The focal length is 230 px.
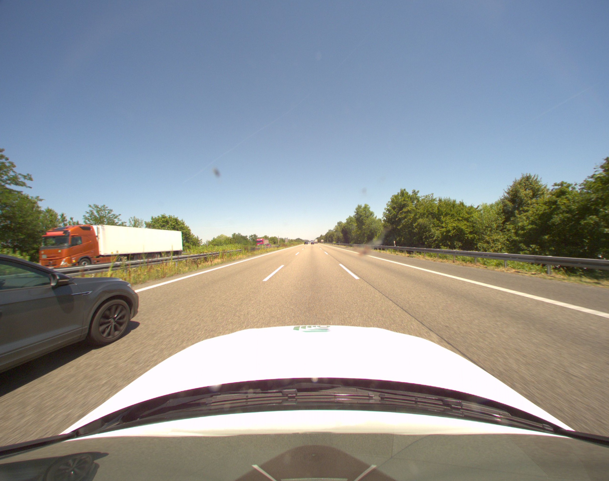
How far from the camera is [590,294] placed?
5938mm

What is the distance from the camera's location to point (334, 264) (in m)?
14.9

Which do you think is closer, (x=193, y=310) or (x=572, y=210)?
(x=193, y=310)

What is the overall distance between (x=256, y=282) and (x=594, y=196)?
56.0ft

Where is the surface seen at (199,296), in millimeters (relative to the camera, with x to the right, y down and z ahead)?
(-3126, 1613, 6497)

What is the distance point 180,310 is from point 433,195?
3586 cm

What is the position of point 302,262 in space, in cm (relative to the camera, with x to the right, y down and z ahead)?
(-45, 168, 1674)

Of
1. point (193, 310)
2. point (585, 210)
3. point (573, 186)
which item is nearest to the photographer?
point (193, 310)

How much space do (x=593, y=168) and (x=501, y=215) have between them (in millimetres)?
13145

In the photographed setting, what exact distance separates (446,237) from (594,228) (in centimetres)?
1111

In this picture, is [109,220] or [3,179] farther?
[109,220]

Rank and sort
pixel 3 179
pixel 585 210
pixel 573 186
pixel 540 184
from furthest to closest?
pixel 3 179
pixel 540 184
pixel 573 186
pixel 585 210

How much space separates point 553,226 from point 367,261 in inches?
454

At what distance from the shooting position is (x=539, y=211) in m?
14.3

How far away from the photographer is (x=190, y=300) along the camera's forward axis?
5.93 meters

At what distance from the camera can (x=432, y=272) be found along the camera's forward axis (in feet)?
33.6

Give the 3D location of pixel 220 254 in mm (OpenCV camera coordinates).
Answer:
(-7272, 1236, 18750)

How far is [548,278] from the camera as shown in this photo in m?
8.17

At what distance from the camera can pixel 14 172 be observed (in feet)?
86.9

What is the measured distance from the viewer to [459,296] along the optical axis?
5974 mm

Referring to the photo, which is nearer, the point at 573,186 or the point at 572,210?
the point at 572,210

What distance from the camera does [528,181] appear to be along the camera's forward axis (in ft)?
70.4

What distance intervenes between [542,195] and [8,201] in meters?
50.5
